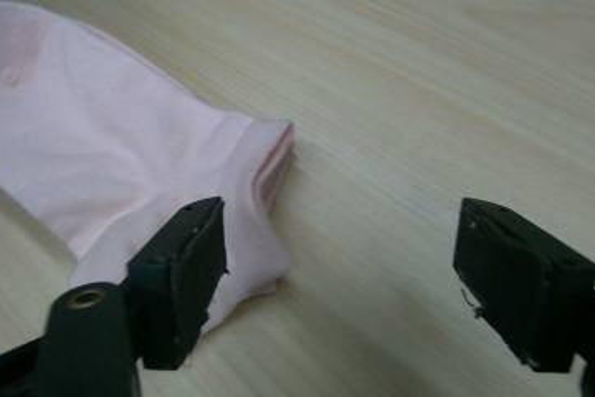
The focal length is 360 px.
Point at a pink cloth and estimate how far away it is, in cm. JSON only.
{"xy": [98, 143], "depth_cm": 15.5}
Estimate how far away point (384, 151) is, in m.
0.15
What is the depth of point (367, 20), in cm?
18.1
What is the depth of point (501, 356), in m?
0.11
